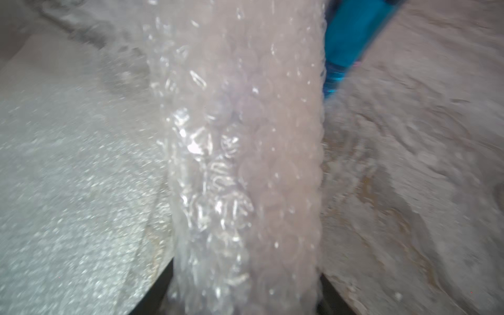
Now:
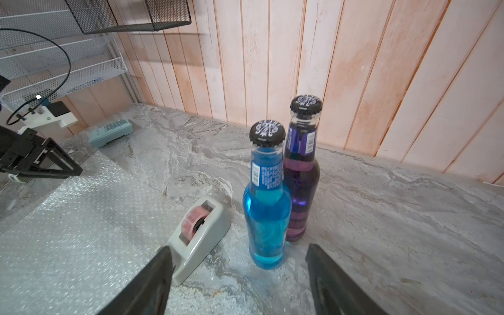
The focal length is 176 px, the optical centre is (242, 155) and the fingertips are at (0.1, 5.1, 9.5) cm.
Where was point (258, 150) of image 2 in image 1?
out of view
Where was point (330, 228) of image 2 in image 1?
[386, 58]
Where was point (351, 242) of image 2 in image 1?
[407, 71]
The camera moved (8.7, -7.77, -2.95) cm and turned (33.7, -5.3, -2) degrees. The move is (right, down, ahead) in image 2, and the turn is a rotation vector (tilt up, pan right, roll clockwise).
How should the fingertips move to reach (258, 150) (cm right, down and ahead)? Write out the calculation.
Same point in image 1: out of view, so can't triangulate
Depth ~ 13.7 cm
Right of the camera = (x - centre x) * depth / focal length = (258 - 242) * 13.7 / 176 = 1.2 cm
Down from the camera = (y - centre y) * depth / focal length = (150 - 155) * 13.7 / 176 = -0.4 cm
Offset = (right, down, depth) - fingertips = (1.2, -0.4, 13.7) - (0.1, 5.1, 9.5) = (1.1, -5.5, 4.2) cm
Would closing now pinch that exact spot? no
